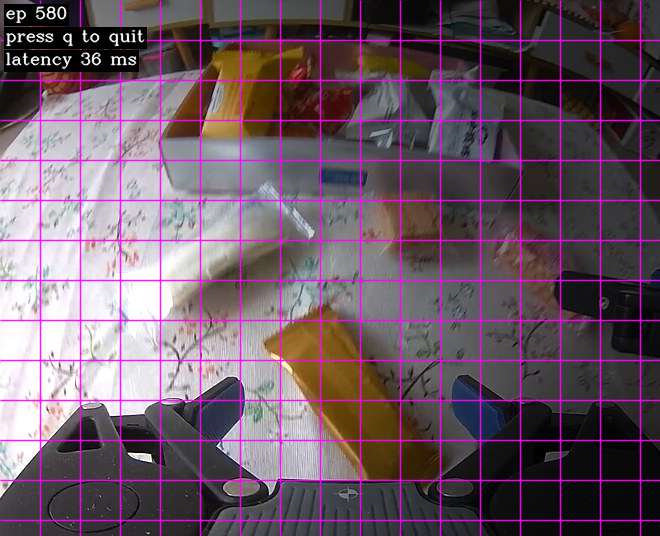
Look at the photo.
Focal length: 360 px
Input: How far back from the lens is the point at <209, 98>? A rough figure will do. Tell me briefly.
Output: Roughly 0.28 metres.
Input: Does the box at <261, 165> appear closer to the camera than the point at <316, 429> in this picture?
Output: No
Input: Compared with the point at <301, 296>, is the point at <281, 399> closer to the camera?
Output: Yes
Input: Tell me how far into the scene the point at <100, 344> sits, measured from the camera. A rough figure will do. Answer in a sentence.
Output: That's 0.18 metres.
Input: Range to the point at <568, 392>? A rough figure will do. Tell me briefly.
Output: About 0.18 metres from the camera.
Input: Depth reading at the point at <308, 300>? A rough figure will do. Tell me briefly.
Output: 0.20 metres.
